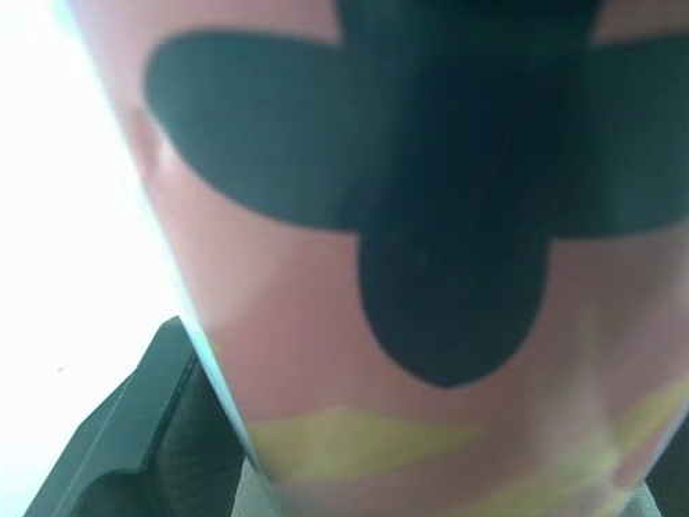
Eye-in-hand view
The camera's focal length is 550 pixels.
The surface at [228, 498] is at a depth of 70 millimeters.
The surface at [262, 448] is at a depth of 61 millimeters.
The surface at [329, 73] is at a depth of 40 millimeters.
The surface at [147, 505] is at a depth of 58 millimeters.
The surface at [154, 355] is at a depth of 66 millimeters.
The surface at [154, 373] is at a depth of 64 millimeters.
